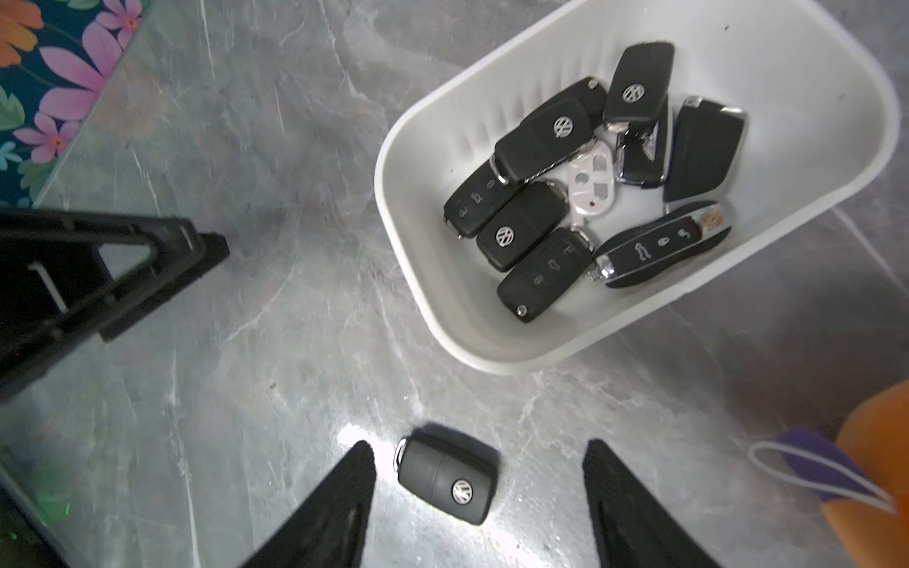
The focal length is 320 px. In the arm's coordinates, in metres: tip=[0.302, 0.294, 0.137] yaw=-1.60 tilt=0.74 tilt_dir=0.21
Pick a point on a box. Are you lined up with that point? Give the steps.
Box: pixel (812, 74)
Where the gripper would land if it went straight down: (507, 406)
Gap right in the picture: about 0.168 m
Gap up in the picture: about 0.164 m
Picture right, in the arm's axes = (cos(yaw), sin(yaw)) = (cos(-1.60), sin(-1.60)) = (-0.029, -1.000)
Picture up, in the arm's axes = (-sin(yaw), cos(yaw)) = (1.000, -0.029)
Move = gap right * picture right + gap up * picture up = 0.168 * (-0.029, -1.000) + 0.164 * (1.000, -0.029) = (0.159, -0.173) m
Target = tip + move = (0.302, 0.294) + (0.159, -0.173) = (0.461, 0.121) m
Distance to move = sqrt(0.159^2 + (-0.173)^2) = 0.235 m
Lined up (within 0.02 m)? 0.235 >= 0.02, so no
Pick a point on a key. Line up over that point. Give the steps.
Key: pixel (446, 482)
Where the gripper would land if it went straight down: (507, 406)
Gap right in the picture: about -0.038 m
Gap up in the picture: about -0.041 m
Picture right, in the arm's axes = (cos(yaw), sin(yaw)) = (cos(-1.60), sin(-1.60)) = (-0.029, -1.000)
Picture up, in the arm's axes = (-sin(yaw), cos(yaw)) = (1.000, -0.029)
Move = gap right * picture right + gap up * picture up = -0.038 * (-0.029, -1.000) + (-0.041) * (1.000, -0.029) = (-0.040, 0.039) m
Target = tip + move = (0.302, 0.294) + (-0.040, 0.039) = (0.262, 0.333) m
Distance to move = sqrt((-0.040)^2 + 0.039^2) = 0.056 m
Lined up before the move (within 0.02 m)? 0.056 >= 0.02, so no
